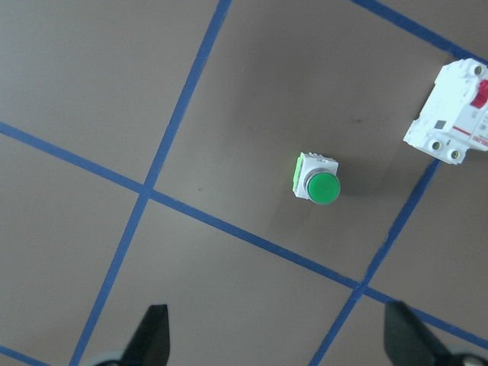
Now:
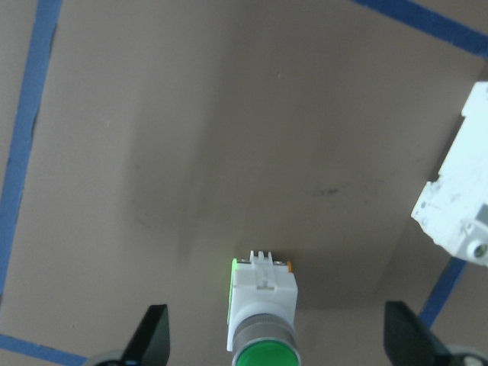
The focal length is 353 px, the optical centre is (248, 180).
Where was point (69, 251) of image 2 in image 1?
[206, 141]
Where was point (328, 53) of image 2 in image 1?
[364, 43]
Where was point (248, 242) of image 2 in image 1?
[308, 147]
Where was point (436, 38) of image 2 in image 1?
[422, 40]
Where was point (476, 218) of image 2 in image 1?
[434, 127]
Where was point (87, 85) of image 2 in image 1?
[235, 47]
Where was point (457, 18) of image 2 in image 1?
[434, 31]
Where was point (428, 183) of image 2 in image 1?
[413, 121]
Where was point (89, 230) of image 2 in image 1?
[220, 130]
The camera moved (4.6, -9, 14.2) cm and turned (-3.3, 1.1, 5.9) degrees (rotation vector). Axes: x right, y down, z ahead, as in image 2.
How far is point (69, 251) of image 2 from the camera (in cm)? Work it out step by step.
Same point in image 1: (206, 141)
Lens distortion: small
Without the rotation = (206, 141) rotated by (3.3, -1.1, -5.9) degrees = (194, 125)
Parallax in y = 125 - 251 = -126 px
Pixels from centre = 125 - 180 = -55 px
Depth = (focal length * move down - pixels from centre * move ahead) / parallax = (353 * (-9) - (-55) * 14.2) / (-126) = (-3177 - (-781)) / (-126) = -2396 / (-126) = 19.0 cm
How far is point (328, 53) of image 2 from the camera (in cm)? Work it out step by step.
Same point in image 1: (364, 43)
Lens distortion: small
Without the rotation = (364, 43) rotated by (3.3, -1.1, -5.9) degrees = (343, 9)
Parallax in y = 9 - 53 = -44 px
Pixels from centre = 9 - 180 = -171 px
Depth = (focal length * move down - pixels from centre * move ahead) / parallax = (353 * (-9) - (-171) * 14.2) / (-44) = (-3177 - (-2428.2)) / (-44) = -748.8 / (-44) = 17.0 cm
